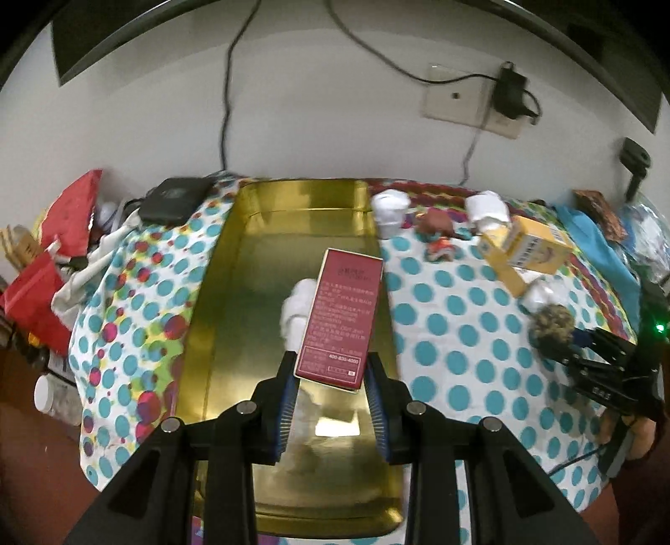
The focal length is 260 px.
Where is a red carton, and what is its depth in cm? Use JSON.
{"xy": [333, 352], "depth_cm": 10.5}
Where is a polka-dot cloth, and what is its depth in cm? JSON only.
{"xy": [126, 345], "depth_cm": 21.8}
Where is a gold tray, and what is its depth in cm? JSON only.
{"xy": [331, 487], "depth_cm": 15.5}
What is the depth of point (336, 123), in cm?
30.9
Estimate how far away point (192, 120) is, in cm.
28.9
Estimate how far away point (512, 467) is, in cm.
4.6
